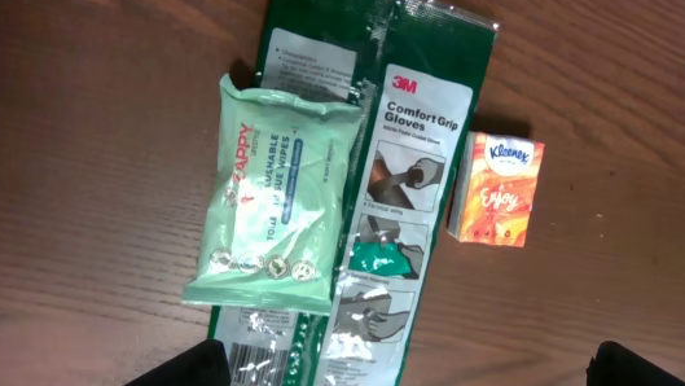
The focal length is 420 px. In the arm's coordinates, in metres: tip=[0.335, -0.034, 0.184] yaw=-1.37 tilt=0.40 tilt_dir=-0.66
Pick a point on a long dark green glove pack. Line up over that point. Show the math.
Long dark green glove pack: at (390, 139)
Spot straight below the gripper: (322, 222)
Gap right in the picture ≈ 0.044 m
Gap up in the picture ≈ 0.048 m
Picture right, in the arm's axes = (cos(yaw), sin(yaw)) = (cos(-1.37), sin(-1.37)) = (0.199, -0.980)
Picture up, in the arm's axes = (-sin(yaw), cos(yaw)) = (0.980, 0.199)
Move = gap right × picture right + gap up × picture up = 0.044 × (0.199, -0.980) + 0.048 × (0.980, 0.199) = (0.056, -0.034) m
New position = tip + move = (0.335, -0.034) + (0.056, -0.034) = (0.391, -0.068) m
Length of the move = √(0.056² + (-0.034)²) = 0.066 m
Lined up before moving (within 0.02 m)? 0.066 ≥ 0.02, so no
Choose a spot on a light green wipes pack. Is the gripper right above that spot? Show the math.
Light green wipes pack: at (273, 191)
Spot straight below the gripper: (322, 222)
Gap right in the picture ≈ -0.027 m
Gap up in the picture ≈ 0.020 m
Picture right, in the arm's axes = (cos(yaw), sin(yaw)) = (cos(-1.37), sin(-1.37)) = (0.199, -0.980)
Picture up, in the arm's axes = (-sin(yaw), cos(yaw)) = (0.980, 0.199)
Move = gap right × picture right + gap up × picture up = -0.027 × (0.199, -0.980) + 0.020 × (0.980, 0.199) = (0.014, 0.030) m
New position = tip + move = (0.335, -0.034) + (0.014, 0.030) = (0.349, -0.004) m
Length of the move = √(0.014² + 0.030²) = 0.033 m
Lined up (within 0.02 m)? 0.033 ≥ 0.02, so no
